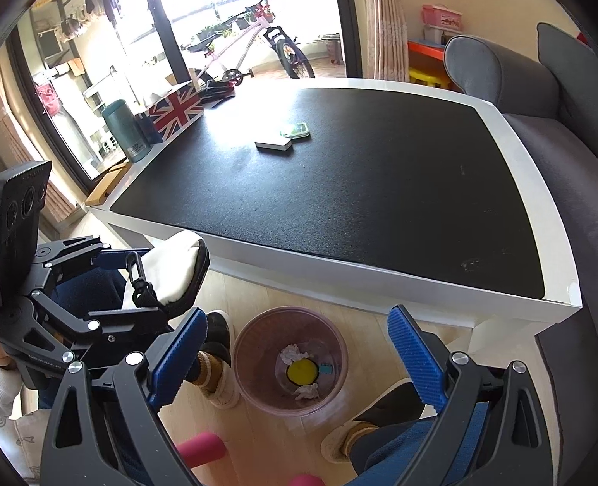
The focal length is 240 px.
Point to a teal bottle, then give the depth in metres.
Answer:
(125, 130), 0.377 metres

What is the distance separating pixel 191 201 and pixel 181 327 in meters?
0.24

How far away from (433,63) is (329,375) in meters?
1.83

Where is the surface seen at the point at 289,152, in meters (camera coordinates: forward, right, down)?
(0.315, -0.013, -0.126)

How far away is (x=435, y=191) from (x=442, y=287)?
11.4 centimetres

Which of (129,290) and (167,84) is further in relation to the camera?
(167,84)

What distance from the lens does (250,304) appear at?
0.68m

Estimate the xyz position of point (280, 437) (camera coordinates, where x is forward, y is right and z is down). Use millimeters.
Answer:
(446, -44, 485)

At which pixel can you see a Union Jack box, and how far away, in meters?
[176,110], 0.460 meters

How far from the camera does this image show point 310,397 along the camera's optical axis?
484 mm

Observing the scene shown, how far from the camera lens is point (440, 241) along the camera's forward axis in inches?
7.63

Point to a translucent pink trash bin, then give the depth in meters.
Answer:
(290, 360), 0.548 meters

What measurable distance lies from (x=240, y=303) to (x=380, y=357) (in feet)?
1.42

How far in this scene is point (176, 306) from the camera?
0.13 meters

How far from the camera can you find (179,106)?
46.4cm

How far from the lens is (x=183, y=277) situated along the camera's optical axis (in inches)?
5.45

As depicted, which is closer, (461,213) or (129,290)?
(129,290)

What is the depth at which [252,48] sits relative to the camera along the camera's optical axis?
127.3 centimetres

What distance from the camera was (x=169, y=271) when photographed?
14.4 centimetres

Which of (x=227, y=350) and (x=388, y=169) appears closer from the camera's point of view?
(x=388, y=169)
